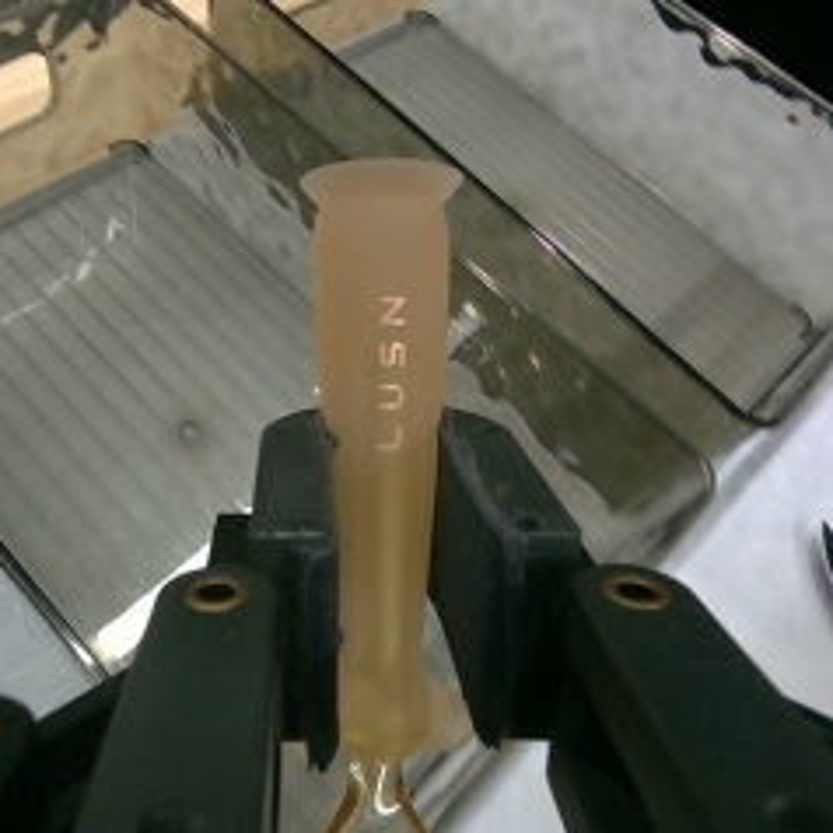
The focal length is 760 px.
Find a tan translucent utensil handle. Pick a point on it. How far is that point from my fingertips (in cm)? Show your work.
Where the fingertips would meet: at (382, 471), depth ≈ 11.4 cm
Tan translucent utensil handle: at (383, 246), depth ≈ 8.0 cm
Forward = object depth - fingertip depth = 8.0 - 11.4 = -3.4 cm
Right of the fingertips ≈ -0.3 cm
Down from the fingertips ≈ -2.6 cm
Total distance = √(forward² + right² + down²) = √((-3.4)² + (-0.3)² + (-2.6)²) = 4.3 cm
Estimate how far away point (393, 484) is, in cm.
8.6
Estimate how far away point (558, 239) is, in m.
0.34
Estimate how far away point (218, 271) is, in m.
0.30
